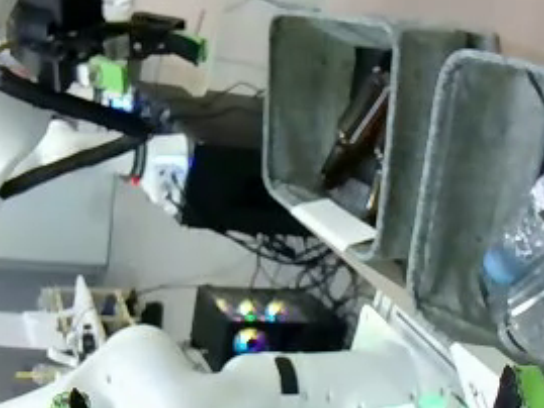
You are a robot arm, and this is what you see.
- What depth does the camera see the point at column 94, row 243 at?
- It's 5249 millimeters away.
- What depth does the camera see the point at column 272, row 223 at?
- It's 1921 millimeters away.
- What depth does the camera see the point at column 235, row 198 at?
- It's 1883 millimeters away.
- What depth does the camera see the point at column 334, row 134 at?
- It's 917 millimeters away.
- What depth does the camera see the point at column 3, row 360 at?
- It's 4035 millimeters away.
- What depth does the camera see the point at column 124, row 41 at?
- It's 643 millimeters away.
